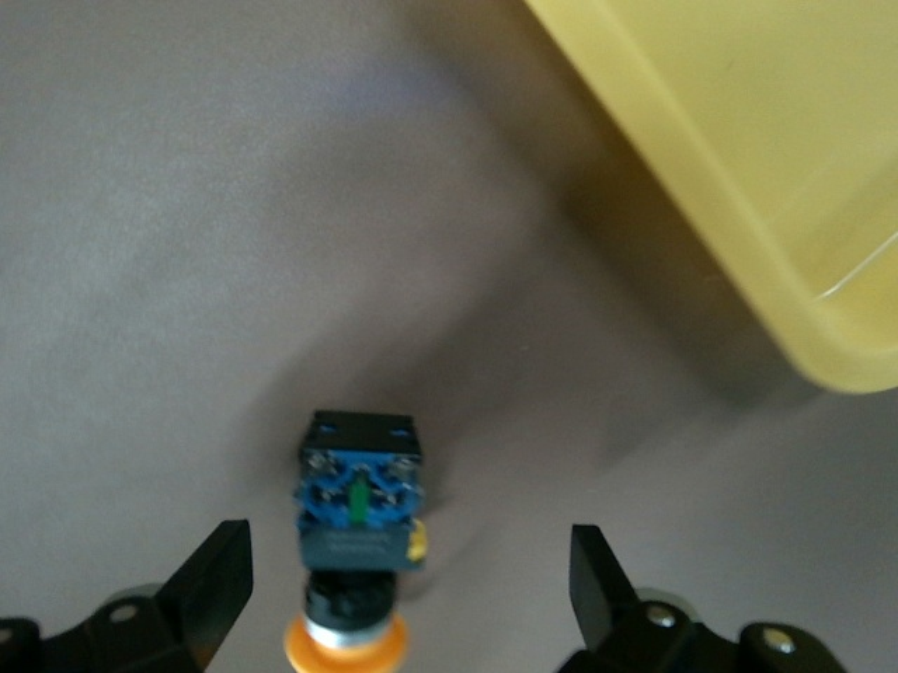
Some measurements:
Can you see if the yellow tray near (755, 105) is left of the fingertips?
no
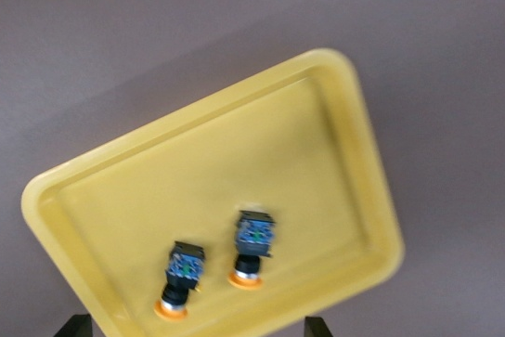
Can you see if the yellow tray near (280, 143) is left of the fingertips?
no
